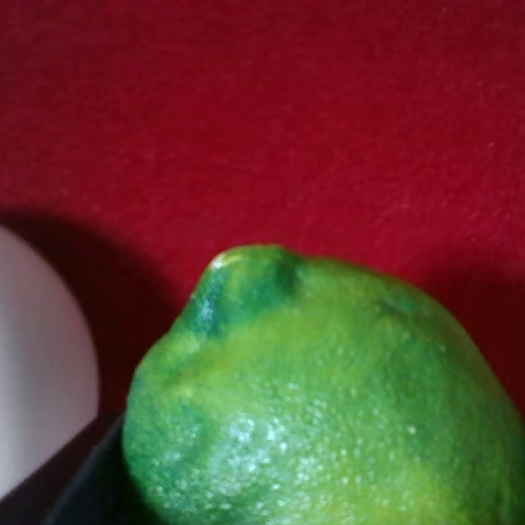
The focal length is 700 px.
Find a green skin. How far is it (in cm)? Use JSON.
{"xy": [315, 410], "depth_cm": 8.8}
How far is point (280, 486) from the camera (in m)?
0.086
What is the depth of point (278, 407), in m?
0.089
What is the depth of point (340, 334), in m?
0.093
